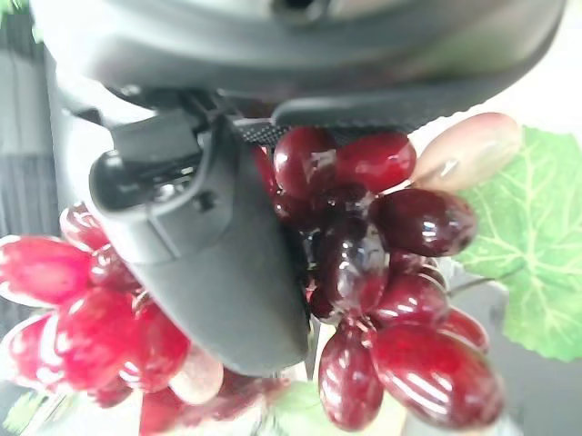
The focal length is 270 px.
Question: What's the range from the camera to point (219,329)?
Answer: 6.9cm

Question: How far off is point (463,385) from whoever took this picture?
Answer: 7.4cm

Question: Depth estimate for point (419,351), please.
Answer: 7.9cm

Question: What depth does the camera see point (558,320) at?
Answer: 10.0cm

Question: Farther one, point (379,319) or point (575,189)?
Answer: point (575,189)

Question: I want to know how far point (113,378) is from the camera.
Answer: 8.8cm

